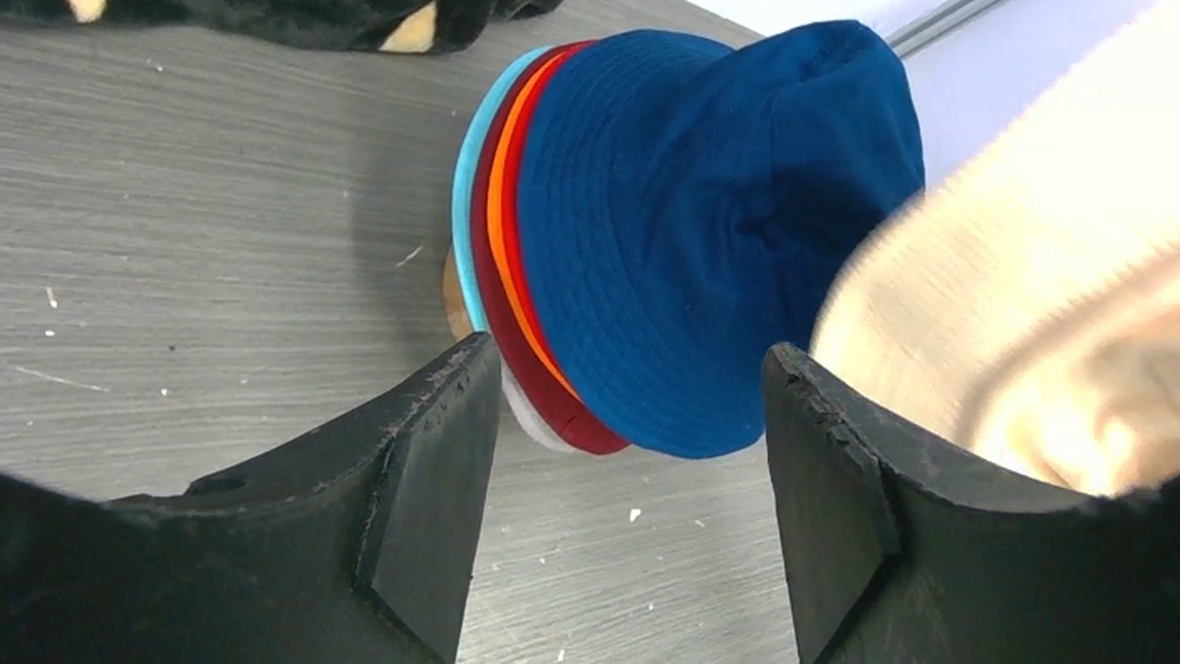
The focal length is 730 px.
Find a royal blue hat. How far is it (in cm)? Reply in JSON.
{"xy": [719, 161], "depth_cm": 29.8}
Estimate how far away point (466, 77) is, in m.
0.554
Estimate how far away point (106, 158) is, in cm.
37.9
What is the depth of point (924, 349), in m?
0.242
